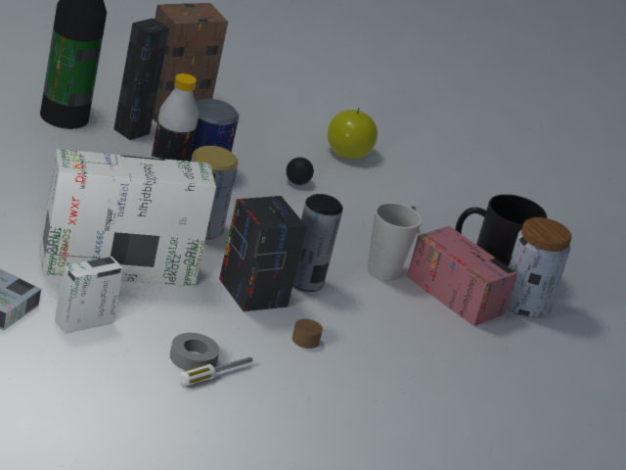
In this image, the depth of the bottle seen at <177, 121> is roughly 2.8m.
The depth of the box seen at <461, 275> is 2.7m.
Measured from the camera, the farther of point <27, 452> and point <452, 283> is point <452, 283>.
The depth of the screwdriver seen at <207, 372> is 2.5m.
The camera sees point <519, 186> at a depth of 3.1m.
The depth of point <408, 65> is 3.4m.
Measured from the camera, point <542, 310> is 2.8m away.
The depth of point <592, 350> is 2.7m.
